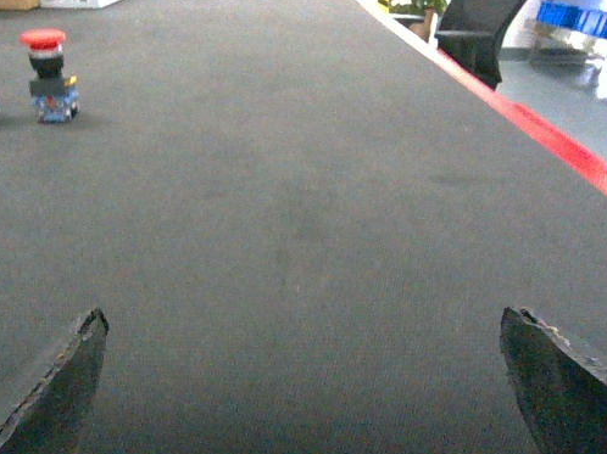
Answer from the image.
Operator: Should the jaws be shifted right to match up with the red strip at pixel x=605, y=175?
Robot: Yes.
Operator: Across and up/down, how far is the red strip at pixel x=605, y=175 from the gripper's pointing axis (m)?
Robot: Right 0.260 m and down 0.093 m.
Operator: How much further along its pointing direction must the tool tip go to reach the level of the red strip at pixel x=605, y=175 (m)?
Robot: ~0.278 m.
